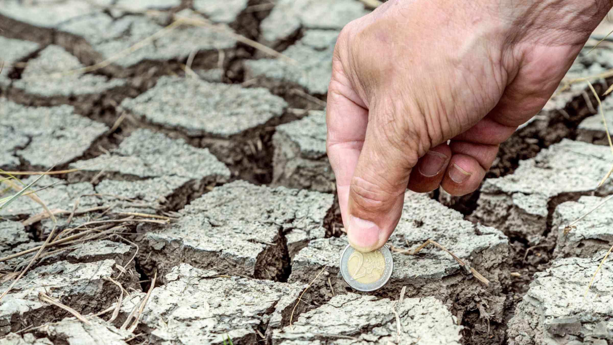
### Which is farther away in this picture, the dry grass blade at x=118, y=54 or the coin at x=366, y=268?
Checking the dry grass blade at x=118, y=54 against the coin at x=366, y=268, the farther from the camera turns out to be the dry grass blade.

